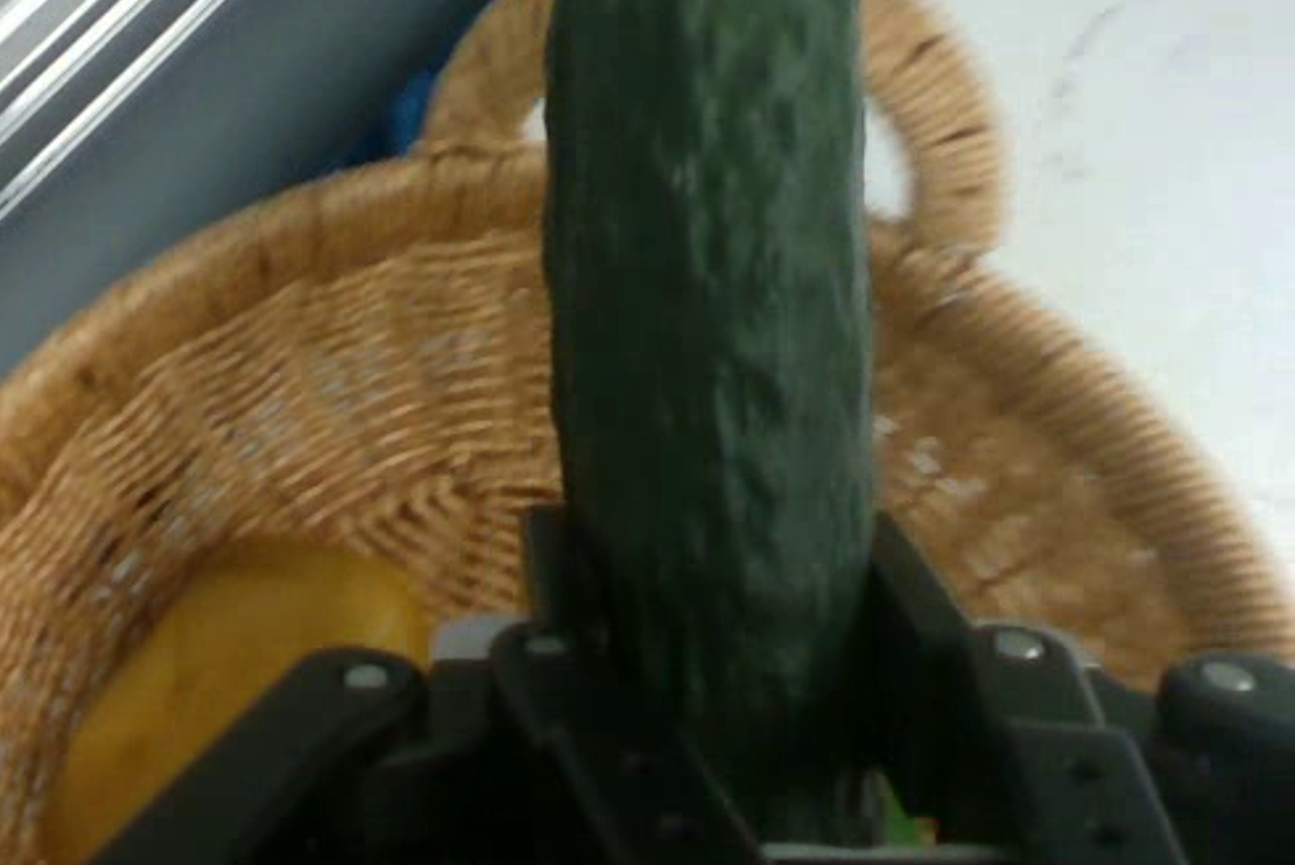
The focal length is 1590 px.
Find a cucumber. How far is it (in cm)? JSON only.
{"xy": [704, 231], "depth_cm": 14.5}
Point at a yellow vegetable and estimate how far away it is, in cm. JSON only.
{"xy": [270, 601], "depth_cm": 32.7}
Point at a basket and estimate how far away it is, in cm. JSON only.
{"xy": [323, 369], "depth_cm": 34.6}
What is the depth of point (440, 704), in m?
0.139
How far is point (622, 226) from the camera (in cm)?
14.8
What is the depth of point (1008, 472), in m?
0.322
